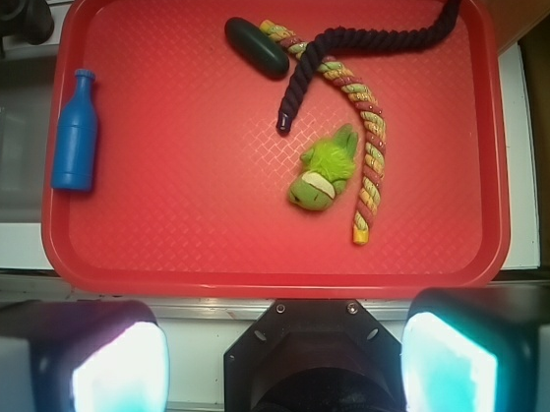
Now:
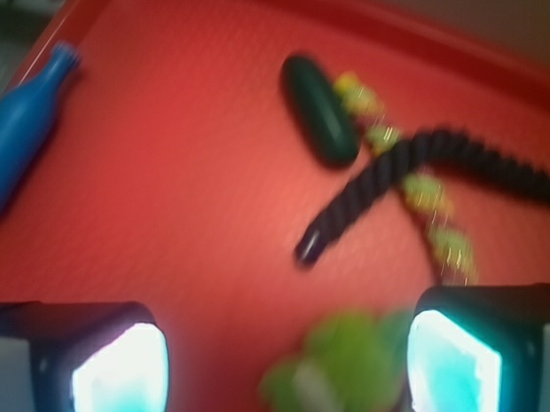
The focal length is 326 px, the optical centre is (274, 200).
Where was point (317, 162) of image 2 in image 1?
[268, 78]
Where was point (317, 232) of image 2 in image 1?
[284, 114]
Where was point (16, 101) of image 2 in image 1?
[72, 112]
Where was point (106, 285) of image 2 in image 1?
[180, 194]
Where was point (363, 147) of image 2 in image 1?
[290, 57]
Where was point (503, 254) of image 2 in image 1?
[389, 85]
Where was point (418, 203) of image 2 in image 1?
[332, 77]
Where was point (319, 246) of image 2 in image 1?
[289, 120]
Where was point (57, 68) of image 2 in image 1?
[85, 83]
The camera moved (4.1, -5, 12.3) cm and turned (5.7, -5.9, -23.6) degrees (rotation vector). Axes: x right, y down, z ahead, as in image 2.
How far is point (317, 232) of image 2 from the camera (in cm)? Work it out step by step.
Match in image 1: (284, 114)
Lens distortion: small
Without the rotation = (284, 114) rotated by (-5.7, 5.9, 23.6) degrees = (343, 164)
Parallax in y = 164 − 232 = -68 px
Pixels from centre = 164 − 200 = -36 px
Depth = (focal length × move down − pixels from centre × move ahead) / parallax = (326 × (-5) − (-36) × 12.3) / (-68) = (-1630 − (-442.8)) / (-68) = -1187.2 / (-68) = 17.5 cm
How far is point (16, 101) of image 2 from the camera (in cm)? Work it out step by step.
Match in image 1: (72, 112)
Lens distortion: too large to triangulate
Depth ≈ 17.5 cm
